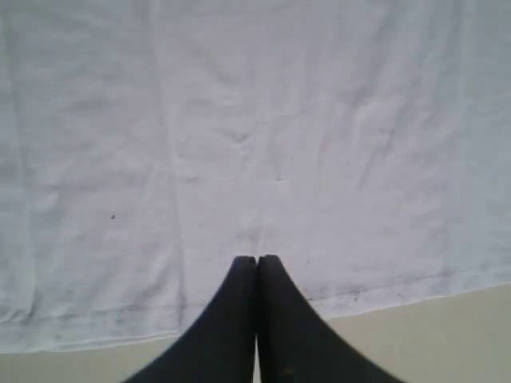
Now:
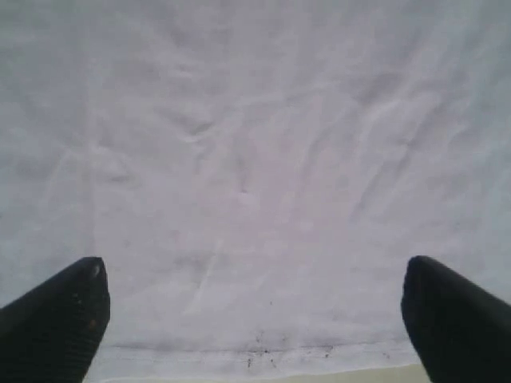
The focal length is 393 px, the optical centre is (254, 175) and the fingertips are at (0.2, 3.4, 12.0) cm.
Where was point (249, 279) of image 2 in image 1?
[290, 245]
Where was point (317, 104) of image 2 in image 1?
[321, 112]
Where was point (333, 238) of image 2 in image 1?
[345, 207]
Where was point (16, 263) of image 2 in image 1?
[128, 248]
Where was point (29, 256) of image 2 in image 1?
[137, 242]
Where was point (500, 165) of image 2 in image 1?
[455, 141]
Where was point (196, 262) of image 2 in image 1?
[252, 235]
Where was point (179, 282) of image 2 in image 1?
[241, 251]
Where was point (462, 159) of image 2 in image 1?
[428, 140]
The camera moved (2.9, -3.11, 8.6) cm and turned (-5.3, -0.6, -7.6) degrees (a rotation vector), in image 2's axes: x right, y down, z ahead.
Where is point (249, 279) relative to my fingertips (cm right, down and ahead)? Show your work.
In image 1: (290, 245)
Lens distortion: small
Without the rotation = (290, 245) rotated by (5.3, 0.6, 7.6) degrees = (287, 212)
Parallax in y = 212 - 279 = -67 px
Pixels from centre = 212 - 175 = 37 px
Depth = (focal length * move down - pixels from centre * move ahead) / parallax = (393 * (-3.11) - 37 * 8.6) / (-67) = (-1222.23 - 318.2) / (-67) = -1540.43 / (-67) = 23.0 cm
Right of the camera = (x - centre x) * depth / focal length = (249 - 254) * 23.0 / 393 = -0.3 cm
Down from the camera = (y - centre y) * depth / focal length = (279 - 175) * 23.0 / 393 = 6.1 cm
Offset = (right, down, depth) - fingertips = (-0.3, 6.1, 23.0) - (0.2, 3.4, 12.0) = (-0.5, 2.7, 11.0) cm
Between the fingers? no
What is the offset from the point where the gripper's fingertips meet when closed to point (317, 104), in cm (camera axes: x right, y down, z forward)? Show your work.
In image 1: (321, 112)
Lens distortion: small
Without the rotation = (321, 112) rotated by (5.3, 0.6, 7.6) degrees = (337, 84)
Parallax in x = 337 - 317 = 20 px
Pixels from centre = 337 - 254 = 83 px
Depth = (focal length * move right - pixels from centre * move ahead) / parallax = (393 * 2.9 - 83 * 8.6) / 20 = (1139.7 - 713.8) / 20 = 425.9 / 20 = 21.3 cm
Right of the camera = (x - centre x) * depth / focal length = (317 - 254) * 21.3 / 393 = 3.4 cm
Down from the camera = (y - centre y) * depth / focal length = (104 - 175) * 21.3 / 393 = -3.8 cm
Offset = (right, down, depth) - fingertips = (3.4, -3.8, 21.3) - (0.2, 3.4, 12.0) = (3.2, -7.2, 9.3) cm
Between the fingers? no
